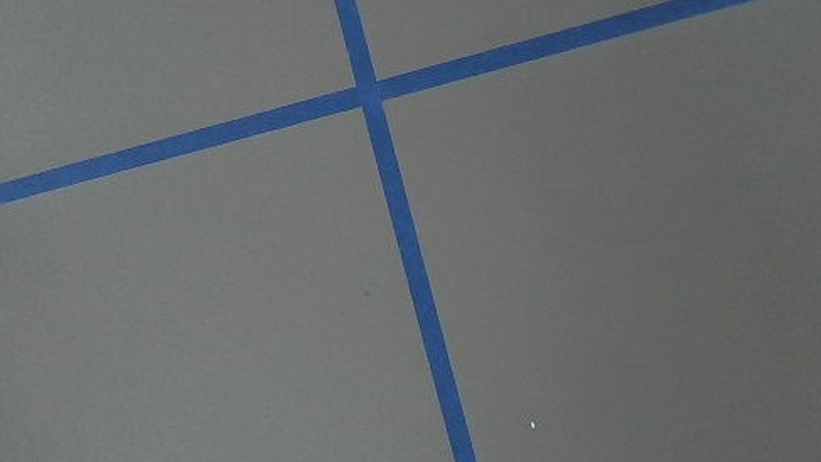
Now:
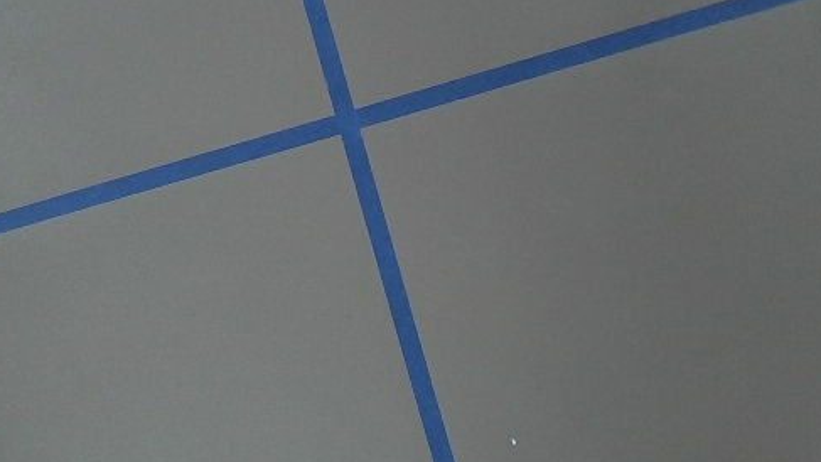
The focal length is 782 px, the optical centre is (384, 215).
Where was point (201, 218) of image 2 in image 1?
[215, 190]
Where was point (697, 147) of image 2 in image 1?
[729, 127]
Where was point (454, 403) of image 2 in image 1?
[472, 386]
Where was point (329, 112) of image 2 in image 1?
[350, 83]
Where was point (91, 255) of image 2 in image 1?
[102, 226]
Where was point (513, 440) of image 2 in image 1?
[533, 425]
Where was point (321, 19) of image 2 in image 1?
out of view
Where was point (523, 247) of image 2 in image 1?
[547, 226]
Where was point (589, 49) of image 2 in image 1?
[620, 24]
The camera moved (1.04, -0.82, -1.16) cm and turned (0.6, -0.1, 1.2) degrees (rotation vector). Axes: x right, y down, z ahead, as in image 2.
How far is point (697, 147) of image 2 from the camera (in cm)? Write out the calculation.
Match in image 1: (729, 127)
Lens distortion: small
Corrected for the turn = (729, 127) rotated by (-0.6, 0.1, -1.2) degrees = (728, 128)
Parallax in x = 728 - 697 = 31 px
Pixels from centre = 728 - 384 = 344 px
Depth = (focal length * move right - pixels from centre * move ahead) / parallax = (782 * 1.04 - 344 * (-1.16)) / 31 = (813.28 - (-399.04)) / 31 = 1212.32 / 31 = 39.1 cm
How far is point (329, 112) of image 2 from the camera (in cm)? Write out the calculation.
Match in image 1: (350, 83)
Lens distortion: small
Corrected for the turn = (350, 83) rotated by (-0.6, 0.1, -1.2) degrees = (349, 92)
Parallax in x = 349 - 329 = 20 px
Pixels from centre = 349 - 384 = -35 px
Depth = (focal length * move right - pixels from centre * move ahead) / parallax = (782 * 1.04 - (-35) * (-1.16)) / 20 = (813.28 - 40.6) / 20 = 772.68 / 20 = 38.6 cm
